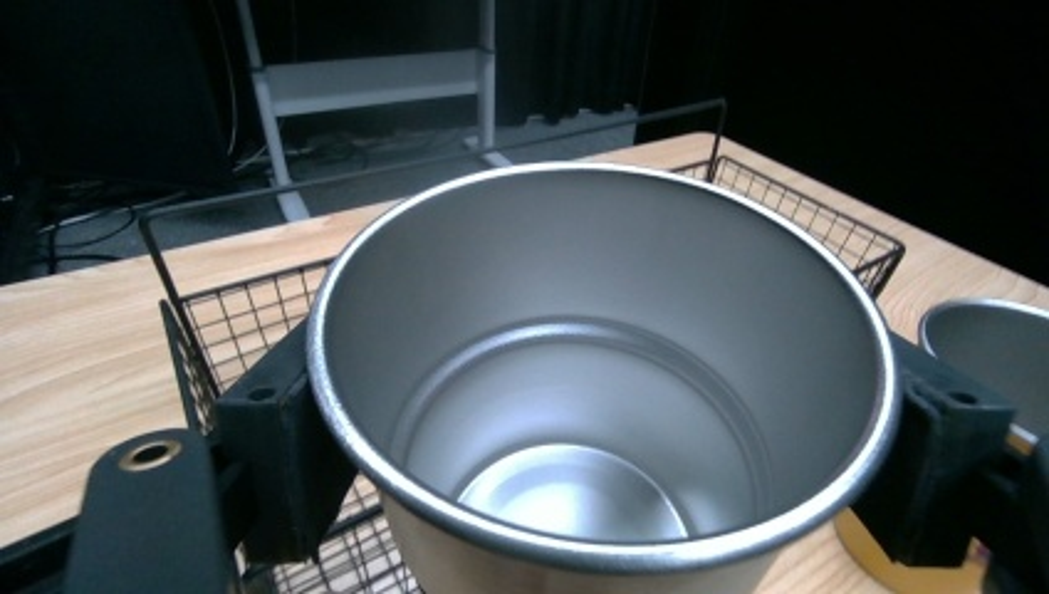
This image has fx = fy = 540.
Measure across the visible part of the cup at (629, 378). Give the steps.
Physical size ≈ 6.6 cm
Edges: (312, 378), (896, 378)
Size in the image = 896 - 312 = 584 px
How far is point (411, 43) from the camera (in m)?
1.929
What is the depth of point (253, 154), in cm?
182.7
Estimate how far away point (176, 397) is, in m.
0.291
